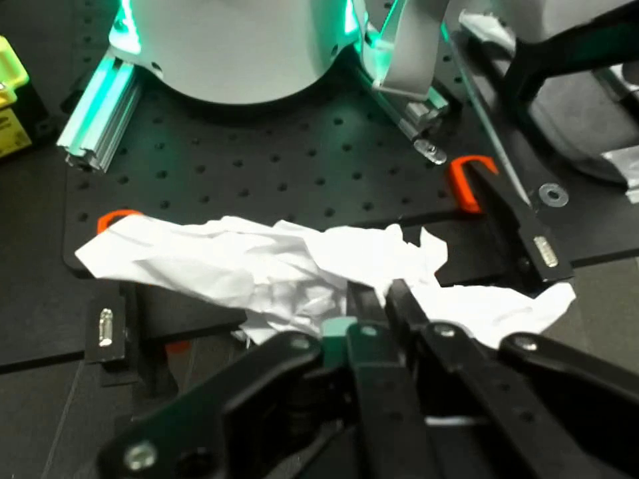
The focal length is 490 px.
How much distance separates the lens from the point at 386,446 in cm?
7.9

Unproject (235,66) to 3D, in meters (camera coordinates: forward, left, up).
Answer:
(0.306, 0.053, 0.109)

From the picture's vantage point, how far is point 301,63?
0.320 metres

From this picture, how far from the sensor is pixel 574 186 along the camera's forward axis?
13.82 inches

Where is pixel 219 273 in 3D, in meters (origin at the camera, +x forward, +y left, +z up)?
(0.175, 0.037, -0.012)

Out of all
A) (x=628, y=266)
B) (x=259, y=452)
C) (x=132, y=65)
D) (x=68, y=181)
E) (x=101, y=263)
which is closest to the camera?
(x=259, y=452)

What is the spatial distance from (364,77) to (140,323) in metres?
0.222

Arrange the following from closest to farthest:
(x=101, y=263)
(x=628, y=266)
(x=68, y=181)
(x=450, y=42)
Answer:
(x=101, y=263) → (x=68, y=181) → (x=450, y=42) → (x=628, y=266)

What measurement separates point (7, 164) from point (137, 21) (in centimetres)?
13.4

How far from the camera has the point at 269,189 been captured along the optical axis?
318mm

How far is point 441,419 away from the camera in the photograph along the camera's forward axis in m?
0.100

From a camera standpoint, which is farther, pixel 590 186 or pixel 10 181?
pixel 590 186

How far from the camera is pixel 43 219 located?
0.306m

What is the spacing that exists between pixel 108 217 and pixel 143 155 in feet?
0.191

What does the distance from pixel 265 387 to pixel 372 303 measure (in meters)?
0.055

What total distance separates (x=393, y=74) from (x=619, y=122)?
0.198 meters

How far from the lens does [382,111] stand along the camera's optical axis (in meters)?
0.359

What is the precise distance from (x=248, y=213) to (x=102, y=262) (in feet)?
0.443

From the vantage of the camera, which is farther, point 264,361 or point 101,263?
point 101,263

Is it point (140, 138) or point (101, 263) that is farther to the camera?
point (140, 138)

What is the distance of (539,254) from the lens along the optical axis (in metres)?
0.263

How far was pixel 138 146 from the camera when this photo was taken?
329 millimetres

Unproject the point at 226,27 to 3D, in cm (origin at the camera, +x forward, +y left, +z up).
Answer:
(28.6, 5.5, 12.5)
